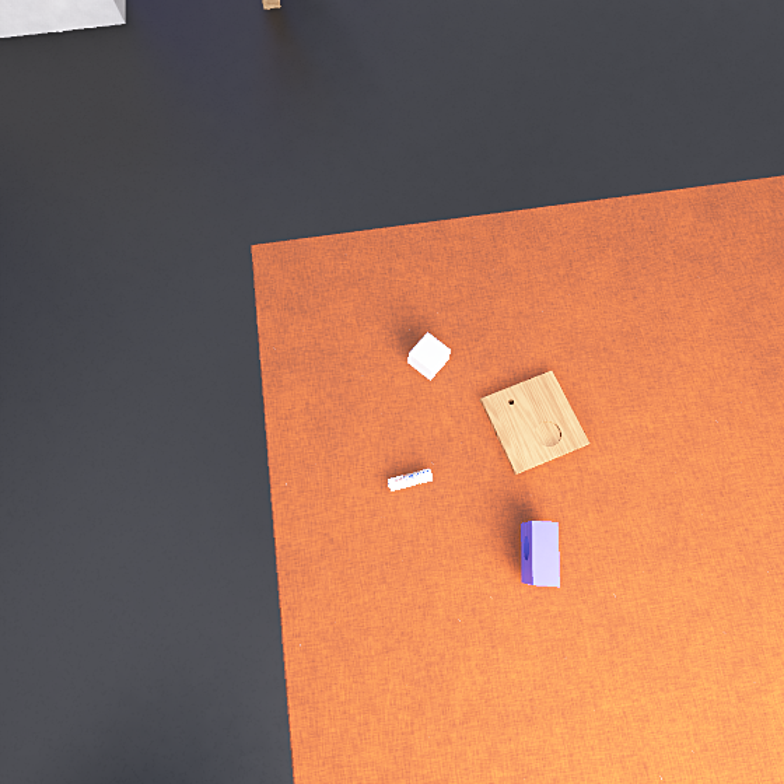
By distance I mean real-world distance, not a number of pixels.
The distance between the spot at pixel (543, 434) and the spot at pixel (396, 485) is 7.3 in.
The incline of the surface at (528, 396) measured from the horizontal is 0°.
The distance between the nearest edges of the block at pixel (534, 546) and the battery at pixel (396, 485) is 4.4 in.
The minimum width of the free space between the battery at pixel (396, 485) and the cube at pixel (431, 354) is 4.3 in.
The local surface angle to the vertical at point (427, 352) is 90°.
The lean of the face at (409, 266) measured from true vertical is 90°.
